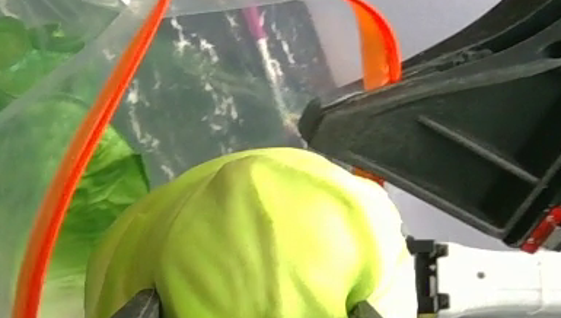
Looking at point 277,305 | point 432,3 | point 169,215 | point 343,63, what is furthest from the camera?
point 343,63

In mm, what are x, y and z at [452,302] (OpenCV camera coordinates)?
(149, 124, 539)

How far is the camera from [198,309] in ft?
0.412

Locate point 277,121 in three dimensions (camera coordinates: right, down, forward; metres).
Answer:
(-0.003, -0.037, 0.661)

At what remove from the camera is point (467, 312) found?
21.24 inches

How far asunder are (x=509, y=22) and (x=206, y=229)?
0.147 m

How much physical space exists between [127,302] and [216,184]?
34 millimetres

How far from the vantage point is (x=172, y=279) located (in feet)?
0.428

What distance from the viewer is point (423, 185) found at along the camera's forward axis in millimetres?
221

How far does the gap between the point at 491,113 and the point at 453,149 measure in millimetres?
17

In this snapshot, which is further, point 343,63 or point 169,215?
point 343,63

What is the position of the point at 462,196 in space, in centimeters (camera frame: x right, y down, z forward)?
(6.5, 1.4, 22.7)

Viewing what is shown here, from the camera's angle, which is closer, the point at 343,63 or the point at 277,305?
the point at 277,305

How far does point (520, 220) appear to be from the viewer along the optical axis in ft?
0.734

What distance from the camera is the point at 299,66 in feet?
2.376

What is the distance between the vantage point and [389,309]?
13.6 cm

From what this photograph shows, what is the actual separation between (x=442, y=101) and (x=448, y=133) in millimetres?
11

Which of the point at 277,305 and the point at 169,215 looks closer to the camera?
the point at 277,305

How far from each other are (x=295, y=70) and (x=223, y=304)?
0.603 m

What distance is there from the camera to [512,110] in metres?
0.216

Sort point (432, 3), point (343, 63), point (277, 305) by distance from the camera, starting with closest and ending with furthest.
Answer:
point (277, 305)
point (432, 3)
point (343, 63)

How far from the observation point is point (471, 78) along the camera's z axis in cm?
20.5

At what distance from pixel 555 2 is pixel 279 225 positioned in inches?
5.76
